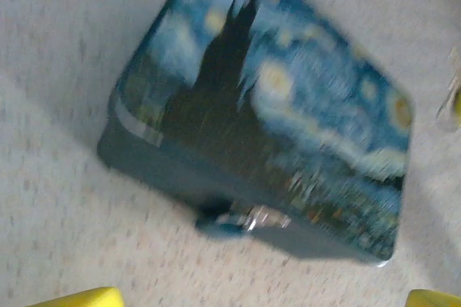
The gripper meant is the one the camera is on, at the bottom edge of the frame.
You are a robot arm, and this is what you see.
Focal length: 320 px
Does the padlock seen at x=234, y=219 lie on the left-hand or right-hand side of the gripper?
Left
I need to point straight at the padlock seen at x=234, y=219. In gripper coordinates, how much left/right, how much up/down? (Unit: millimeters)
16 mm left / 21 mm down
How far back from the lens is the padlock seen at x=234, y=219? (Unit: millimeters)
175 mm
